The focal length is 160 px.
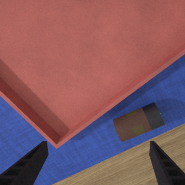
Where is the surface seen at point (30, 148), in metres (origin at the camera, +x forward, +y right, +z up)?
(0.261, -0.094, -0.085)

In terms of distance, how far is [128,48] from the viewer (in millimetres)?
195

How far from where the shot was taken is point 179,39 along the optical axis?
0.185 metres

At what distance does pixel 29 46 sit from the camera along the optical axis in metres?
0.207

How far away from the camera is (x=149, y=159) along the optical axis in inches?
39.47

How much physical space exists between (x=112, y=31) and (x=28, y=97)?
145 millimetres

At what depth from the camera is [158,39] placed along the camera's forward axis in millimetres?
188

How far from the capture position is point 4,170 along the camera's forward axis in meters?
0.279

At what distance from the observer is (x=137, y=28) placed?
18.6 cm

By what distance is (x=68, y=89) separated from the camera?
221 millimetres

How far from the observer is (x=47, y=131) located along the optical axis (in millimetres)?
230

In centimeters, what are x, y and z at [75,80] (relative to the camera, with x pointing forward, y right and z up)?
(21.5, -2.1, 1.7)

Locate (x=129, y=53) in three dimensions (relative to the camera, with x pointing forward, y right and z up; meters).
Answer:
(0.197, 0.048, 0.051)
